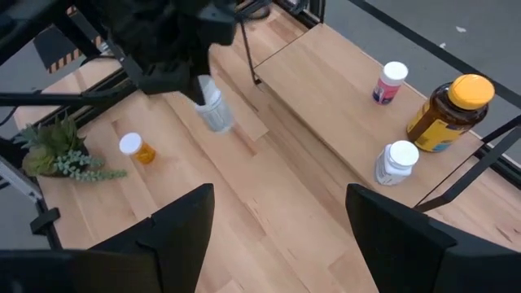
Operator: Measure how far the white bottle at x=396, y=159 is from the gripper's fingertips. Measure in centimeters. Answer in a sentence.
Robot: I estimate 31.9cm.
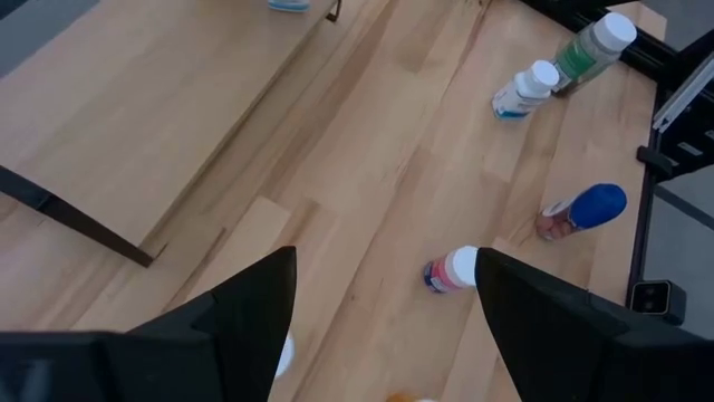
Operator: Measure how far the bottle at x=524, y=93 is from the gripper's fingertips. Measure in centimeters. Answer in a sentence.
Robot: I estimate 44.8cm.
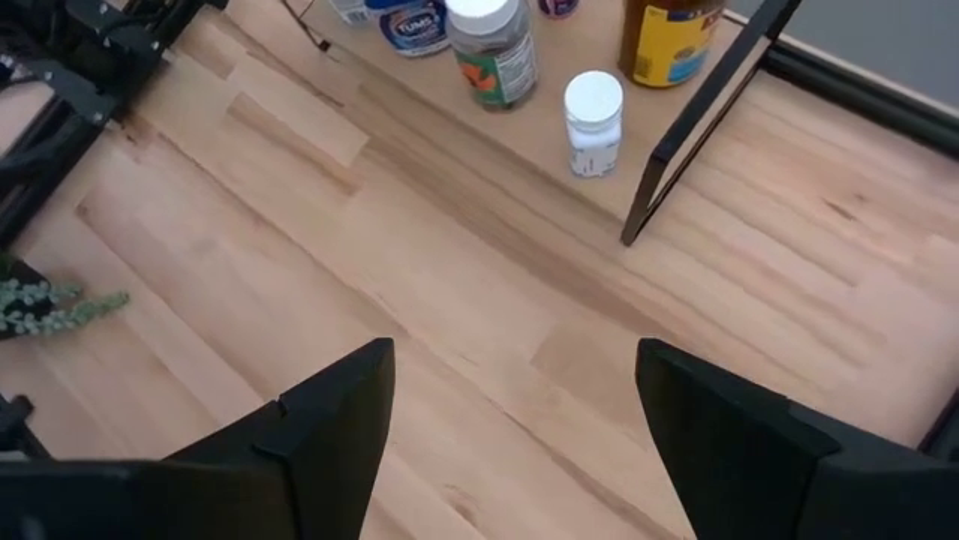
Operator: Measure how far the small white bottle at x=594, y=89 is from the gripper's fingertips. Measure in centimeters. Answer in a sentence.
Robot: I estimate 27.5cm.
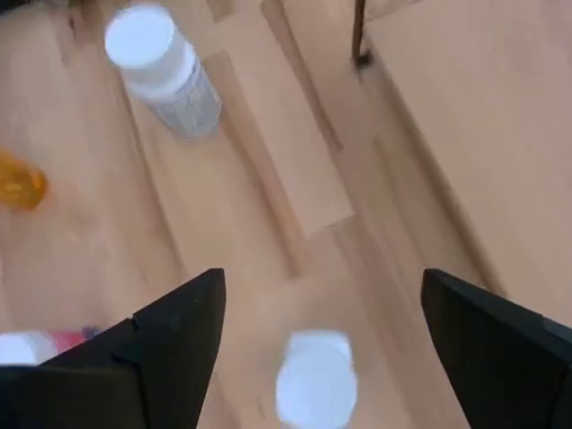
Operator: Measure how far the white bottle at x=149, y=51 is from the gripper's fingertips. Measure in centimeters. Answer in a sentence.
Robot: I estimate 19.0cm.
